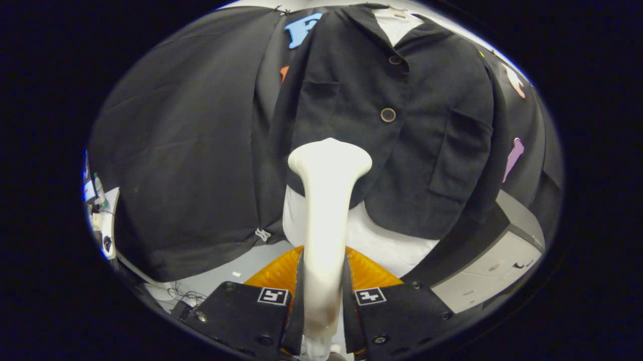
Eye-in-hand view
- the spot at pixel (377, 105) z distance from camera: 20.7cm
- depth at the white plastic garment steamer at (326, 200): 13.3cm
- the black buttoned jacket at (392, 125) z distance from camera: 20.5cm
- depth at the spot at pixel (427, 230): 21.3cm
